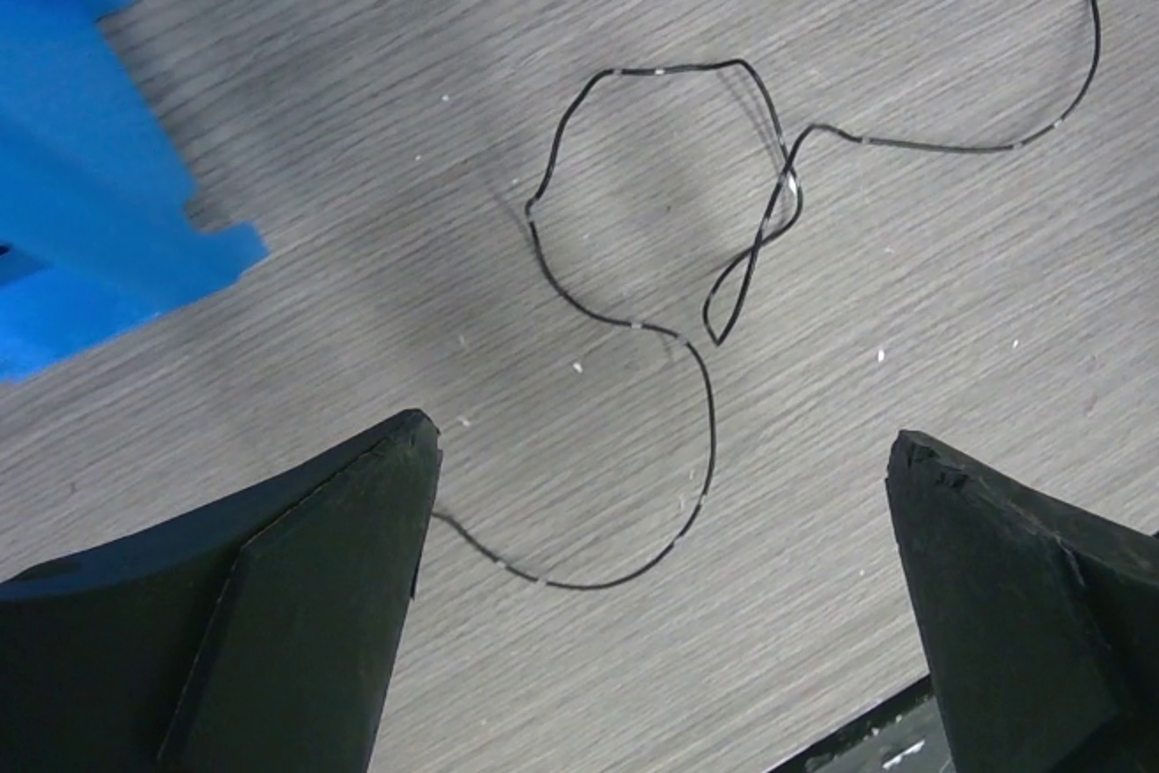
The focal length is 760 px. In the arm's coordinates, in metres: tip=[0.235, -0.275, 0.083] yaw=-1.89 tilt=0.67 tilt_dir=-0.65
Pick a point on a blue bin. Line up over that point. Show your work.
Blue bin: at (62, 182)
Where the gripper would land: (600, 355)
Gap right in the image ≈ -0.087 m
Gap up in the image ≈ 0.051 m
Image right, in the arm's axes = (cos(yaw), sin(yaw)) = (cos(-1.89), sin(-1.89)) = (-0.314, -0.949)
Image up, in the arm's axes = (-sin(yaw), cos(yaw)) = (0.949, -0.314)
Move = gap right × image right + gap up × image up = -0.087 × (-0.314, -0.949) + 0.051 × (0.949, -0.314) = (0.076, 0.067) m
Goal = tip + move = (0.235, -0.275) + (0.076, 0.067) = (0.311, -0.208) m
Distance to move = √(0.076² + 0.067²) = 0.101 m
Lined up already (within 0.02 m)? 0.101 ≥ 0.02, so no
